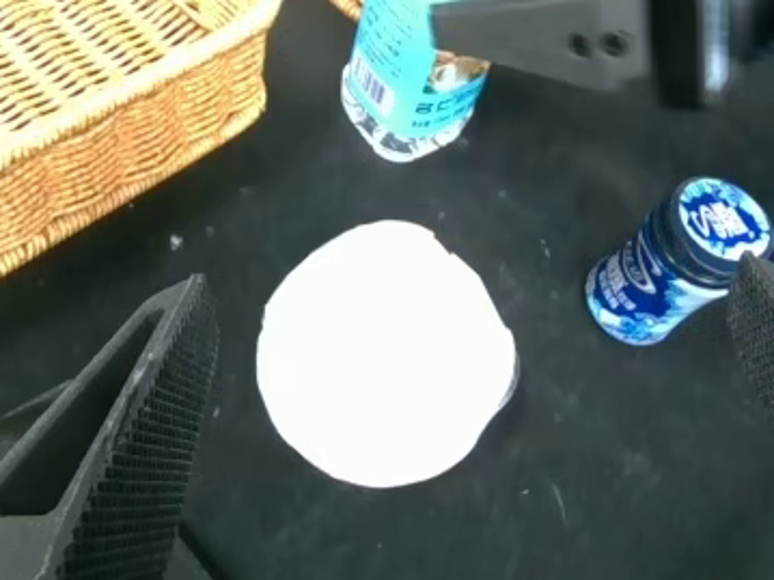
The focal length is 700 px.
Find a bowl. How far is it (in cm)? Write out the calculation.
Location: (384, 354)
Edge pixels: (293, 449), (472, 270)
Span in the image = √((472 - 293)² + (449 - 270)²) = 253 px
True span ≈ 10.3 cm
Distance from the camera = focal length × true span / span in the image = 700 × 10.3 / 253 = 28.5 cm
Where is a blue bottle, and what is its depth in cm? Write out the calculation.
Location: (675, 261)
Edge pixels: (606, 332), (750, 195)
Span in the image = √((750 - 606)² + (332 - 195)²) = 199 px
True span ≈ 8.8 cm
Distance from the camera = focal length × true span / span in the image = 700 × 8.8 / 199 = 31.0 cm
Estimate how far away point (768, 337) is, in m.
0.110
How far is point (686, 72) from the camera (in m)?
0.190
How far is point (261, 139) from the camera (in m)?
0.333
